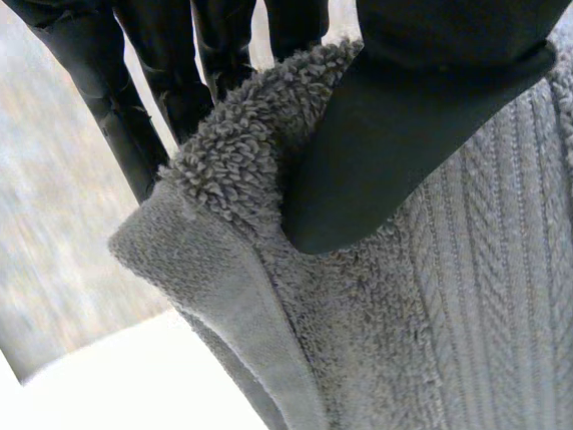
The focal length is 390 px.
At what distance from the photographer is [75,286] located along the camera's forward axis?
638mm

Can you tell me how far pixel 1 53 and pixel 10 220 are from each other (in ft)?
0.819

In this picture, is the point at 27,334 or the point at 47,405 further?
the point at 27,334

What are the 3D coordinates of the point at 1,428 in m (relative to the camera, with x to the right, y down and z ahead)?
(-0.383, 0.287, 0.515)

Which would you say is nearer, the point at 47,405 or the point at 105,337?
the point at 47,405

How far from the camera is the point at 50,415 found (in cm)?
51.5

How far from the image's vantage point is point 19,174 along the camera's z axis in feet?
1.966

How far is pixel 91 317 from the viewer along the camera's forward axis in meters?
0.650

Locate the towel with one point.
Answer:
(440, 318)

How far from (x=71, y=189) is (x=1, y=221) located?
11.3cm

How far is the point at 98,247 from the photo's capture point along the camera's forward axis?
0.642 m

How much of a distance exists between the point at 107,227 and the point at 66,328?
0.600ft

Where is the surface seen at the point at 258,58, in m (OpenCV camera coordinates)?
(-0.047, -0.269, 0.676)

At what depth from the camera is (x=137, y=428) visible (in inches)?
17.90

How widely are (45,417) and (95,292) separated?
0.196m

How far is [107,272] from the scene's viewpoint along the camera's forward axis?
650 millimetres

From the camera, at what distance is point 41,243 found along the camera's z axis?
2.029 feet
